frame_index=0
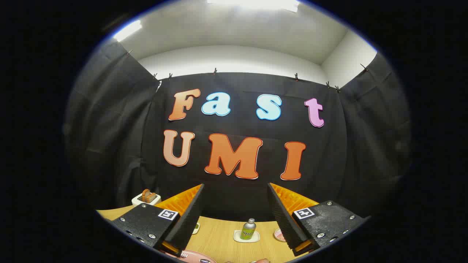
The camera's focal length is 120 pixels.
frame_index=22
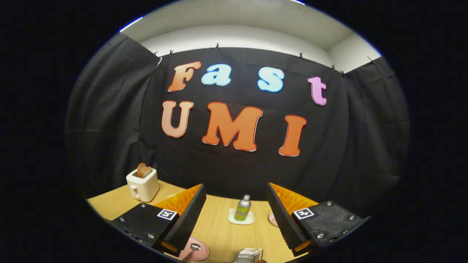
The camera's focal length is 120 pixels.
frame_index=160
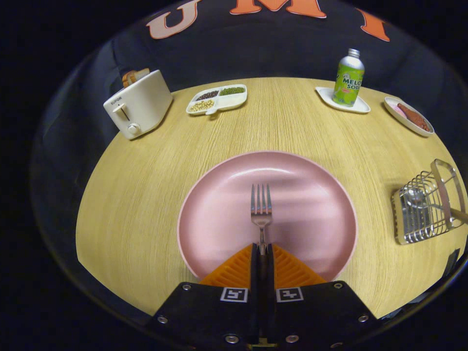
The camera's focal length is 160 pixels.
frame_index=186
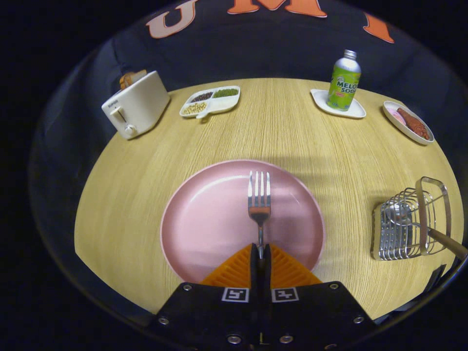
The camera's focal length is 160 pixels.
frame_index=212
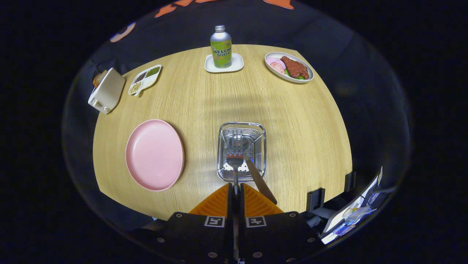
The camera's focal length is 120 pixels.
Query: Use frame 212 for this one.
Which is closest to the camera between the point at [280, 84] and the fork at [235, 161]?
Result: The fork at [235, 161]
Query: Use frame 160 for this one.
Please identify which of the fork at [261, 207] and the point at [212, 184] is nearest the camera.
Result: The fork at [261, 207]
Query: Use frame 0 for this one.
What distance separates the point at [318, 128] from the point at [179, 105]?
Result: 112.9 cm
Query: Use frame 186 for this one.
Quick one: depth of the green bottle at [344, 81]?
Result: 21.9 cm
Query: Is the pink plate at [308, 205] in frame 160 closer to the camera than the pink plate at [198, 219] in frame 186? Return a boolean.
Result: True
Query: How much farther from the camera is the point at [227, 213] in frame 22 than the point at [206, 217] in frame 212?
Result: 45.2 cm
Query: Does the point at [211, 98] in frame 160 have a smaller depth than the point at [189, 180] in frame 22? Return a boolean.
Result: True
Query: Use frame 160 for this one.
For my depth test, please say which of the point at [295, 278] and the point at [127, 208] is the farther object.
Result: The point at [127, 208]
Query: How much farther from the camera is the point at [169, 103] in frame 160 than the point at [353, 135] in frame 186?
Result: 18.8 cm
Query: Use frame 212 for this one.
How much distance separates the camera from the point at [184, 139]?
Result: 28.1 cm
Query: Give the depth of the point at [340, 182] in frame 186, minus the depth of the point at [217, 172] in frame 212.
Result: -5.8 cm
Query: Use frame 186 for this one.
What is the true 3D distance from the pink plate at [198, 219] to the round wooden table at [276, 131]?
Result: 22.5 cm
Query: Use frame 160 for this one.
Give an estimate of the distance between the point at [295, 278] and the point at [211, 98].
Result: 45.6 cm
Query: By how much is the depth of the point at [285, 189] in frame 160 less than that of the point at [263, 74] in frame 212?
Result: 14.7 cm
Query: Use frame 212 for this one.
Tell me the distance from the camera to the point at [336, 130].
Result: 29.2 cm
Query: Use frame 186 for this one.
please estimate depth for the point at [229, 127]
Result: 32.2 cm
